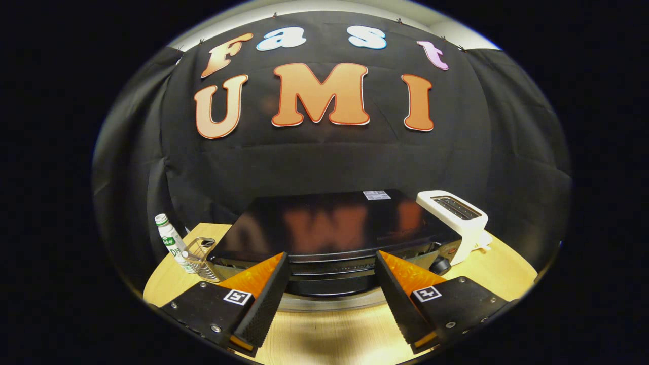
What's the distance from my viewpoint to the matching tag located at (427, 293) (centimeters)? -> 6.1 centimeters
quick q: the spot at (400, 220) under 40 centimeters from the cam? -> yes
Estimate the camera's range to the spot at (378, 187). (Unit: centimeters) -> 62.3 centimeters
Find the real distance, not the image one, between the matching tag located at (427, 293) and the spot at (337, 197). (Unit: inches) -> 9.6 inches
